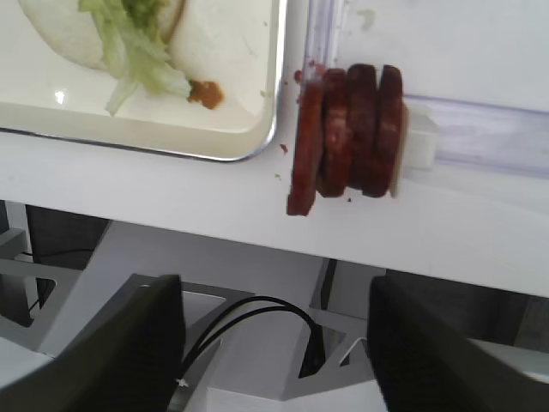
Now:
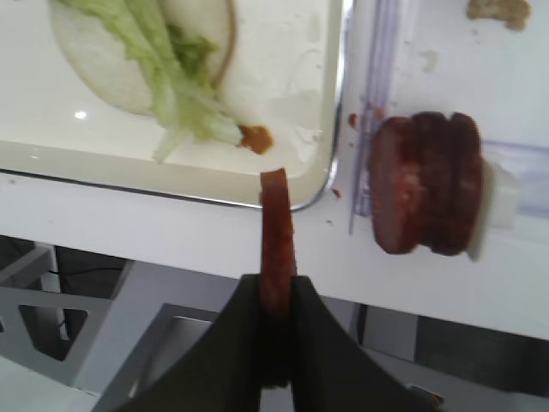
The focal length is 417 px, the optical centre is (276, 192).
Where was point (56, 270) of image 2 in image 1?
[30, 252]
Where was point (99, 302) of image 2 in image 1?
[70, 273]
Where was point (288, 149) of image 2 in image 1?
[238, 104]
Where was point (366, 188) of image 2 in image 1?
hidden
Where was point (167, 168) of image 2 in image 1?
[123, 123]
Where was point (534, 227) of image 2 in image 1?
[463, 179]
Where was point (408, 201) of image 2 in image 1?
[335, 142]
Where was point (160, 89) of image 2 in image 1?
[110, 39]
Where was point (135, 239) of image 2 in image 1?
[94, 194]
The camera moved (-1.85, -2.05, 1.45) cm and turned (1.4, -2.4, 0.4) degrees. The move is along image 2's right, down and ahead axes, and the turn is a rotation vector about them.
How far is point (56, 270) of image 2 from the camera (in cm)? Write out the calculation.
In image 1: (30, 252)
Lens distortion: small
Without the rotation = (30, 252) rotated by (-1.4, 2.4, -0.4) degrees = (53, 263)
Parallax in y = 263 - 270 = -7 px, too small to triangulate
Depth by eye ≈ 136.1 cm
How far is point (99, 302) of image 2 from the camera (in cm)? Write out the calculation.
In image 1: (70, 273)
Lens distortion: small
Without the rotation = (70, 273) rotated by (-1.4, 2.4, -0.4) degrees = (91, 283)
Parallax in y = 283 - 302 = -19 px
Pixels from centre = 283 - 192 = 91 px
Depth = (focal length * move down - pixels from centre * move ahead) / parallax = (417 * (-2.05) - 91 * 1.45) / (-19) = (-854.85 - 131.95) / (-19) = -986.8 / (-19) = 51.9 cm
